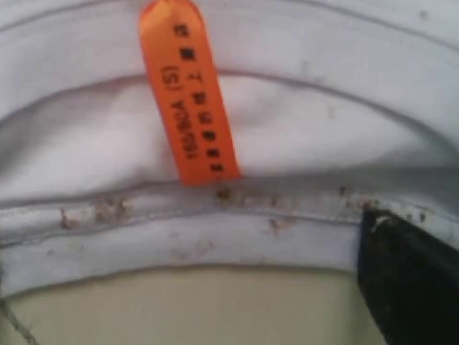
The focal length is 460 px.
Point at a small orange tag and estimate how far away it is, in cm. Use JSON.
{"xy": [183, 75], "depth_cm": 9.7}
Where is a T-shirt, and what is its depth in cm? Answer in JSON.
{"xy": [14, 118], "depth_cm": 11.5}
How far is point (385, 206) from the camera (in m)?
0.124
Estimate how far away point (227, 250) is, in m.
0.126
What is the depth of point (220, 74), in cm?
11.4
